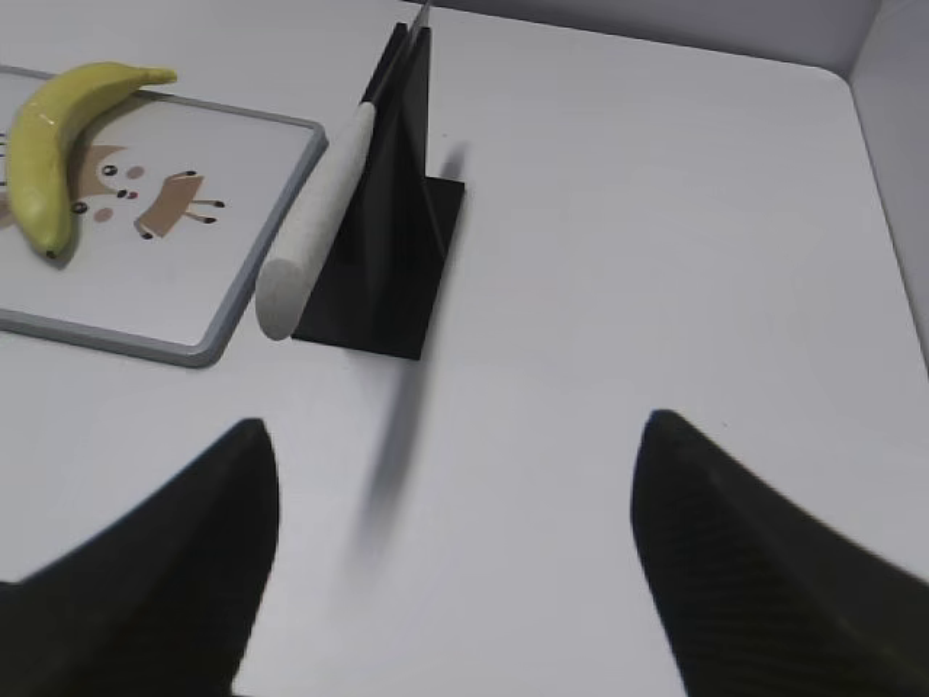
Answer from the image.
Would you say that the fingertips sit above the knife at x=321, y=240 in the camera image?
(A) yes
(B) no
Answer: (B)
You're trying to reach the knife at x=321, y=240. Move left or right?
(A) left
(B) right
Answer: (A)
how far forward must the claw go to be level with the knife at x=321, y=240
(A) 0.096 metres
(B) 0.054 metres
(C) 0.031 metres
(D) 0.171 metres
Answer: (D)
